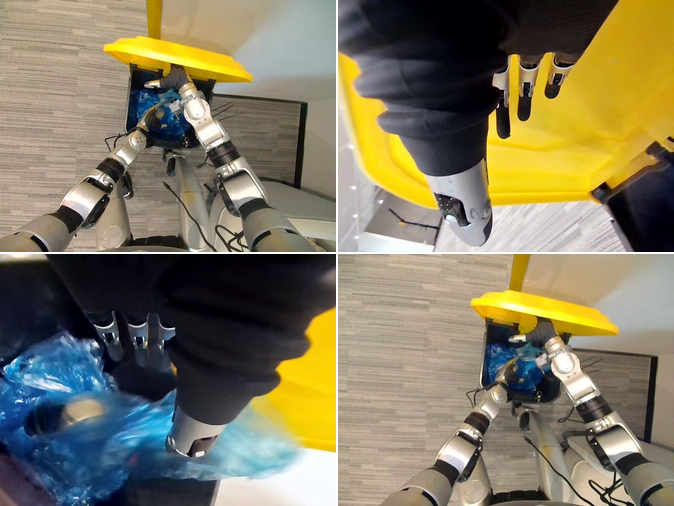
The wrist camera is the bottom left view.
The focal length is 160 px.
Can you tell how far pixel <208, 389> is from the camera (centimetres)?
7.5 centimetres
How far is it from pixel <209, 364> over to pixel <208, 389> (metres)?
0.014 metres
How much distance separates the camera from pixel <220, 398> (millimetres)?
77 millimetres
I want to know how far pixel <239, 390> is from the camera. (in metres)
0.071 metres
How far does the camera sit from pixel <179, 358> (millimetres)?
71 millimetres
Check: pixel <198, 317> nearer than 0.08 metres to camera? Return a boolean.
True
